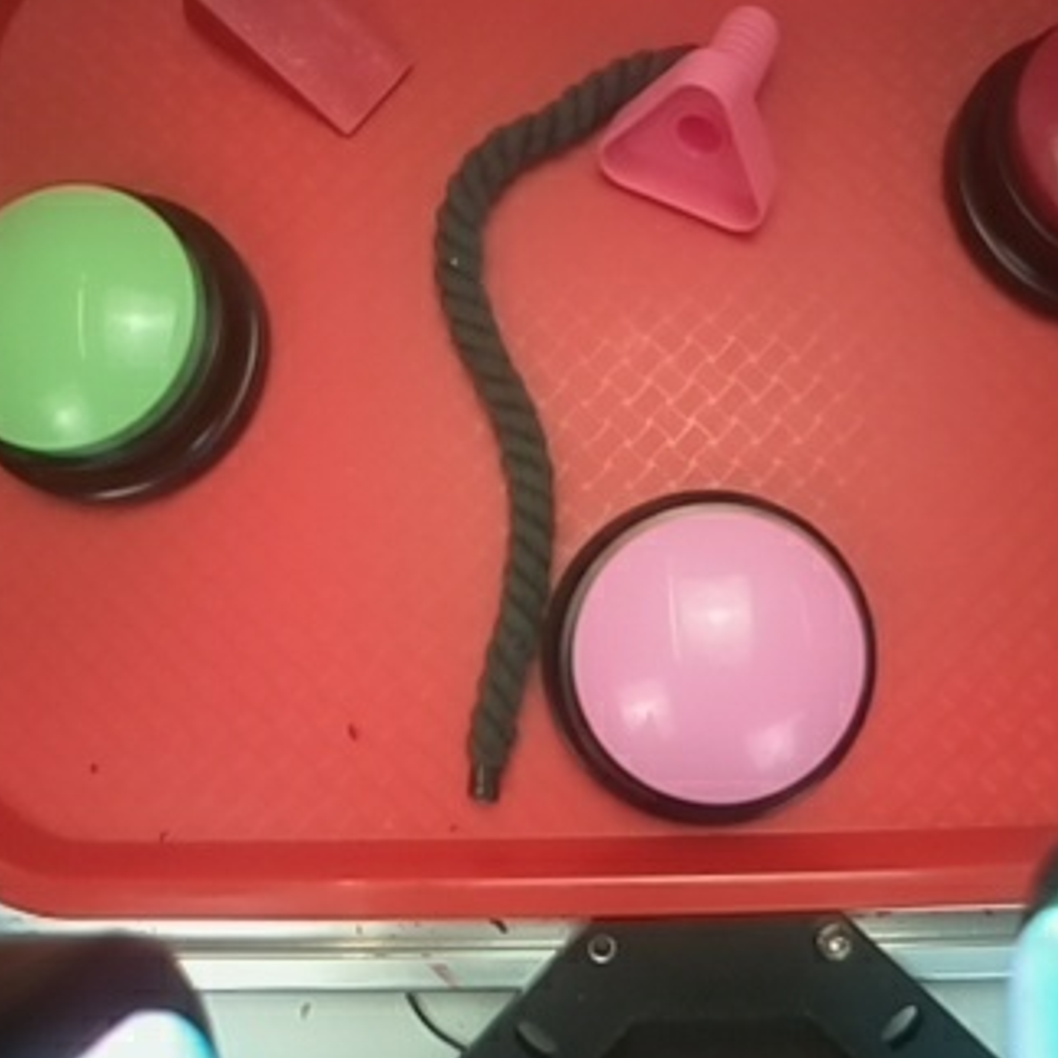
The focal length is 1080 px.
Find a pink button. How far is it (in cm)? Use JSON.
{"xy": [720, 648], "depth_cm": 25.3}
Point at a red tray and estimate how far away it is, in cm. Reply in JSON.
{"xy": [1010, 697], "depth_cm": 28.8}
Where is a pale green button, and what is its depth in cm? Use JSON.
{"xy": [70, 324], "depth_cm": 26.7}
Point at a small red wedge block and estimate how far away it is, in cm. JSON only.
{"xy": [295, 27], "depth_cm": 30.4}
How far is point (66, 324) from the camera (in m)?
0.267
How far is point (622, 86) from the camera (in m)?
0.299
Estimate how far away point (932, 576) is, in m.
0.290
